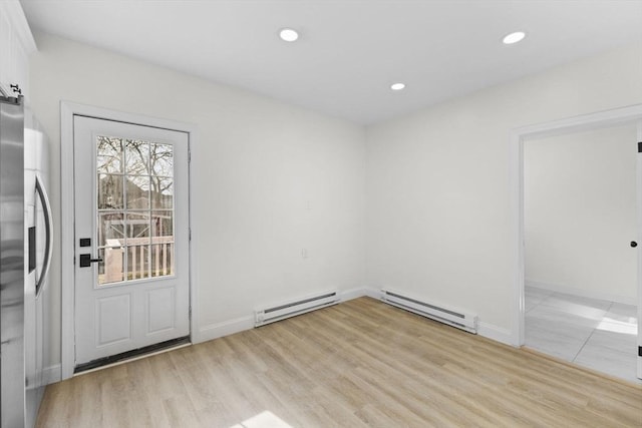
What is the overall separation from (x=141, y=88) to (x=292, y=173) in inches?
68.4

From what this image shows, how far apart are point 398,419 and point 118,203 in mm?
2744

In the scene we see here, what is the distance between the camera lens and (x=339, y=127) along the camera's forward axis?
409 centimetres

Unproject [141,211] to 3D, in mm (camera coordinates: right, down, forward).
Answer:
(-1630, -18, 2555)

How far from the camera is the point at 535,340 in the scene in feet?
9.53

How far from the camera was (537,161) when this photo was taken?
4.77 metres

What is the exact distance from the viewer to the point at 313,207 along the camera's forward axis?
12.5 ft

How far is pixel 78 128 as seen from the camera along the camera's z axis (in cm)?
227

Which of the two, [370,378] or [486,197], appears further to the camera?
[486,197]

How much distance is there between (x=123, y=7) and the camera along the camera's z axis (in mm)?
1853

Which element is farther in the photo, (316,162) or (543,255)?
(543,255)

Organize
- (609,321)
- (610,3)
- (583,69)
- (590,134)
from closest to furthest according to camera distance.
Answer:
(610,3), (583,69), (609,321), (590,134)

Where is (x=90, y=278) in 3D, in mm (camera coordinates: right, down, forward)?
(-1897, 529, 2312)

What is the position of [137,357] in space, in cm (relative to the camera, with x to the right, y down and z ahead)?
(-164, 129, 251)

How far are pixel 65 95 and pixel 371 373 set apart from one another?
130 inches

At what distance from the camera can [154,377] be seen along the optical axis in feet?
7.40

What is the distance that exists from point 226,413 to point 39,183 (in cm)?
180

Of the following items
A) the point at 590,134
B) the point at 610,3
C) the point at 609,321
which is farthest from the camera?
the point at 590,134

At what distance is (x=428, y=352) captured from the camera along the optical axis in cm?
267

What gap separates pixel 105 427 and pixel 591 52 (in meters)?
4.50

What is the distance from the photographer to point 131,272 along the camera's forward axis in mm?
2508

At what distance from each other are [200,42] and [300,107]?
155 centimetres

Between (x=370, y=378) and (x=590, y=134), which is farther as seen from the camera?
(x=590, y=134)
